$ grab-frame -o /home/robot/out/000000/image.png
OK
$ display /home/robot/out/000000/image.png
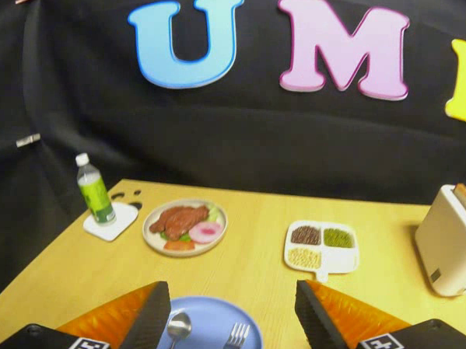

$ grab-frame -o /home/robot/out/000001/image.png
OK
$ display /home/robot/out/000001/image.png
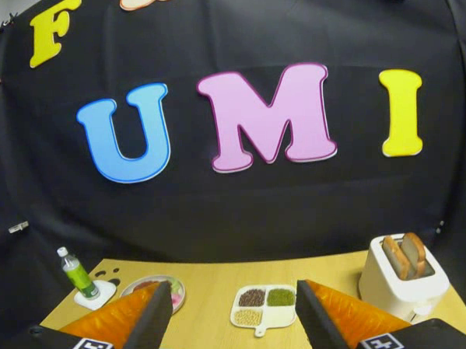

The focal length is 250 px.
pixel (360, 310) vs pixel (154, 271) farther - Pixel (154, 271)
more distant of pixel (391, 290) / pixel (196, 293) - Pixel (196, 293)
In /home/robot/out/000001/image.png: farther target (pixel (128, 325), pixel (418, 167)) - Pixel (418, 167)
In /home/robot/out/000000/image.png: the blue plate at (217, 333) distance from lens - 13 inches
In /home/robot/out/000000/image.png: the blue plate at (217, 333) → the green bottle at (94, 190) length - 18 inches
